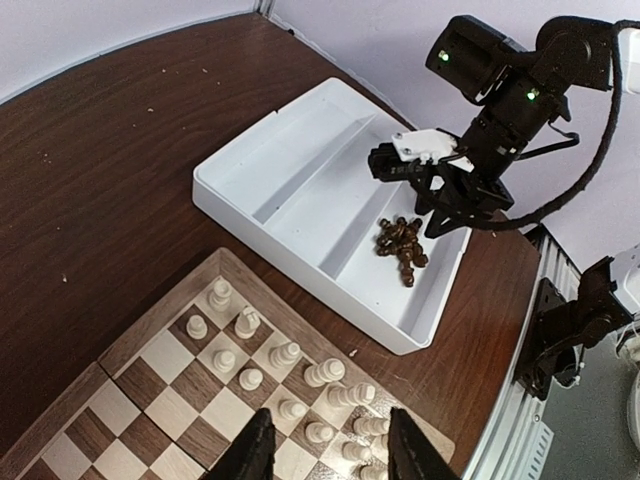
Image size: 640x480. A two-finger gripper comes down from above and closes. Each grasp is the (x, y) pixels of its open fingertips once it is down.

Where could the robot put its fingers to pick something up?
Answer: [[325, 417], [370, 376]]

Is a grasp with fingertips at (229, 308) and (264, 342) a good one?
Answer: Yes

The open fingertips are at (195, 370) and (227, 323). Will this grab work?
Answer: No

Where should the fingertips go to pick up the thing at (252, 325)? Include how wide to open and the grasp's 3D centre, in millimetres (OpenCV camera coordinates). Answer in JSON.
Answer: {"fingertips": [[227, 340], [261, 315]], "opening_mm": 34, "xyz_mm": [-64, 59, 245]}

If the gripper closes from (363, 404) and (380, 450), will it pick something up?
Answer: No

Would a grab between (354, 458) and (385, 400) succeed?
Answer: Yes

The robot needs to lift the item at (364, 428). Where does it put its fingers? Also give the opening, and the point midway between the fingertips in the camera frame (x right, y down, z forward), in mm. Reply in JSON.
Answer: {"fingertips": [[353, 460], [380, 394]], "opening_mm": 61, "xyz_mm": [32, 144, 247]}

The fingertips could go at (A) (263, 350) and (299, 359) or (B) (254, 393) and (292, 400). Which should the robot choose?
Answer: A

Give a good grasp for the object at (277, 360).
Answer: [[265, 347], [297, 365]]

